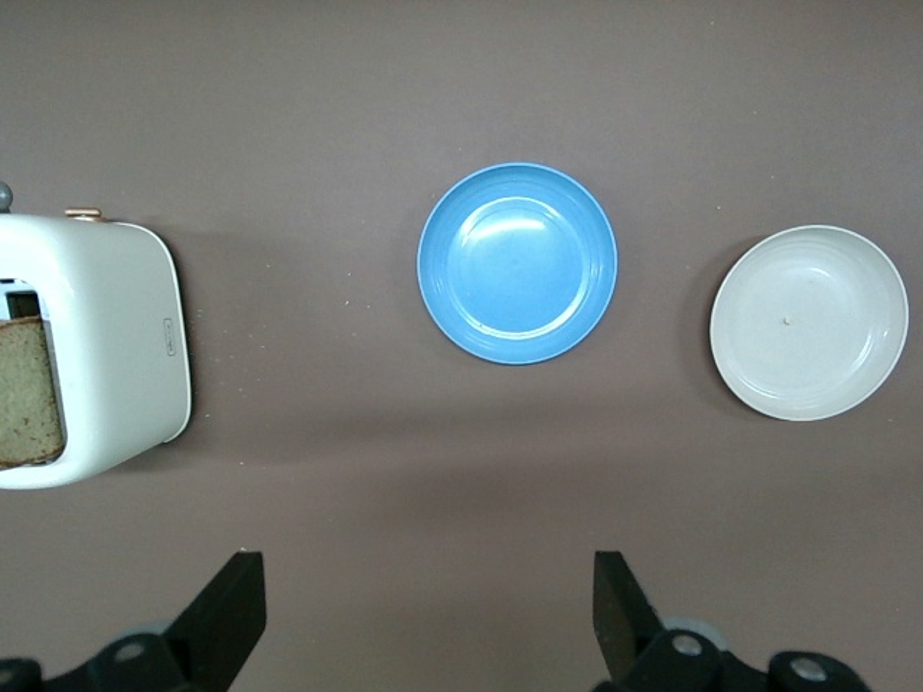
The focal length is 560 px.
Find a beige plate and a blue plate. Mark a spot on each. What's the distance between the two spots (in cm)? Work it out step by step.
Beige plate: at (811, 322), depth ≈ 56.6 cm
Blue plate: at (519, 264), depth ≈ 56.9 cm
Difference across the image ≈ 30.3 cm
Depth difference = 56.9 − 56.6 = 0.3 cm
Straight-line distance = √(difference across the image² + depth difference²) = √(30.3² + 0.3²) = 30.3 cm
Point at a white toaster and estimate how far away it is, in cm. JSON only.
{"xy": [114, 333], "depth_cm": 47.1}
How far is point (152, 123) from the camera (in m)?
0.566
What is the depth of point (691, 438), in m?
0.595
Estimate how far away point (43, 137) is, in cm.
57.0
